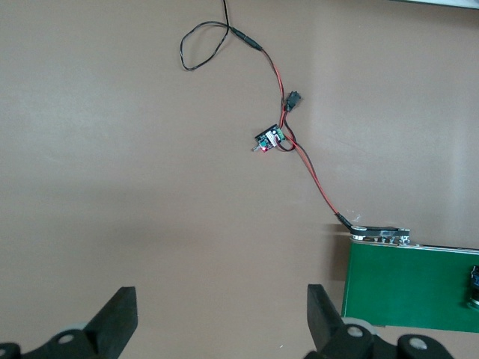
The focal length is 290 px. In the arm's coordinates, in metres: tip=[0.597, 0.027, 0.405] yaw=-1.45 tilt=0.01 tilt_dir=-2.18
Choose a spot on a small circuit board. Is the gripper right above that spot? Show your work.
Small circuit board: at (270, 137)
Where the gripper would land: (235, 194)
Offset right in the picture ≈ 0.069 m
Offset up in the picture ≈ 0.110 m
Picture right, in the arm's axes = (cos(yaw), sin(yaw)) = (cos(-1.45), sin(-1.45)) = (0.121, -0.993)
Picture up, in the arm's axes = (-sin(yaw), cos(yaw)) = (0.993, 0.121)
Move = offset right * picture right + offset up * picture up = 0.069 * (0.121, -0.993) + 0.110 * (0.993, 0.121) = (0.118, -0.055) m
Goal = tip + move = (0.597, 0.027) + (0.118, -0.055) = (0.715, -0.028) m
Distance to move = sqrt(0.118^2 + (-0.055)^2) = 0.130 m
Lined up (within 0.02 m)? 0.130 >= 0.02, so no
